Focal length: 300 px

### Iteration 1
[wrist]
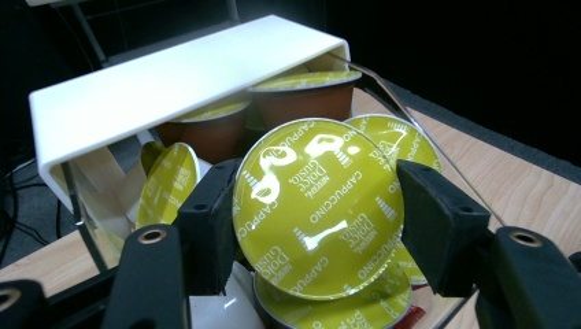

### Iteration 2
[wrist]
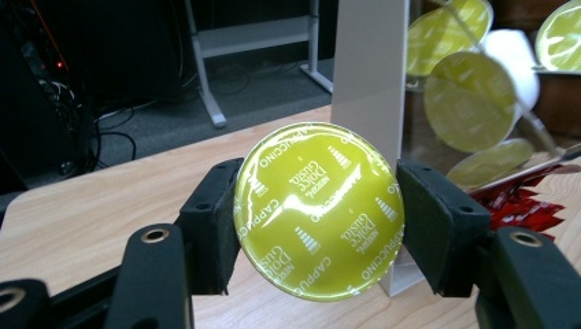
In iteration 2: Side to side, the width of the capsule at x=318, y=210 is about 5 centimetres.

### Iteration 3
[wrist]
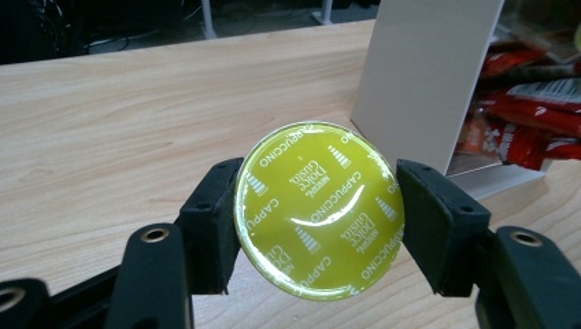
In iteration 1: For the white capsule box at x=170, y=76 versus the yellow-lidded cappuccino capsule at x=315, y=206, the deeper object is the white capsule box.
